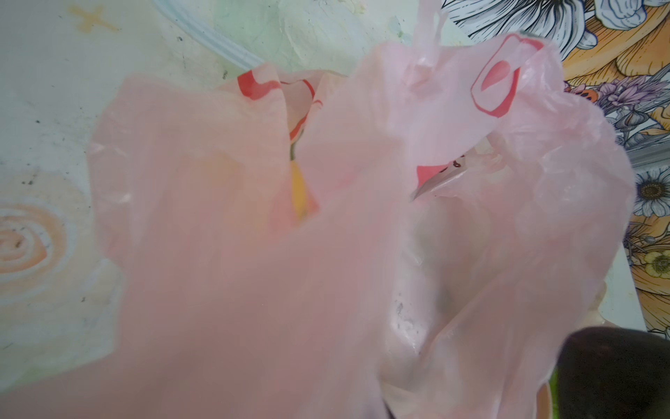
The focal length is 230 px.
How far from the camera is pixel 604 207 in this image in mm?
172

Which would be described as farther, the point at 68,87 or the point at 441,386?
the point at 441,386

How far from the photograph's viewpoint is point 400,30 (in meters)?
0.32

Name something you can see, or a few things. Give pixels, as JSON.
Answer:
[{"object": "bag", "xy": [327, 254]}]

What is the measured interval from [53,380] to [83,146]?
0.11 m

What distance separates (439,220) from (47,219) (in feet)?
0.98

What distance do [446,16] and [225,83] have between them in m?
0.40

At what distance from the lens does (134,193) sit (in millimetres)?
134

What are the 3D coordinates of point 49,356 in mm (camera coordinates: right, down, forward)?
(-127, 66, 108)

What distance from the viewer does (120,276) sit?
4.95 inches

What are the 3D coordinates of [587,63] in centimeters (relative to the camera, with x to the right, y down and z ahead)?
(48.6, -23.9, 43.7)

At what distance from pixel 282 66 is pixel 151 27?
3.77 inches

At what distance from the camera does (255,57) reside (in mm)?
200

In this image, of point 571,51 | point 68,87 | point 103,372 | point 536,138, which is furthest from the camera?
point 571,51

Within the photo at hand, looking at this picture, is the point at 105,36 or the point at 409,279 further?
the point at 409,279

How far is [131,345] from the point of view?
0.12 meters

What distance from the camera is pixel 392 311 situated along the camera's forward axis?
20.0 cm

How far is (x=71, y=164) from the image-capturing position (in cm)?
12.7
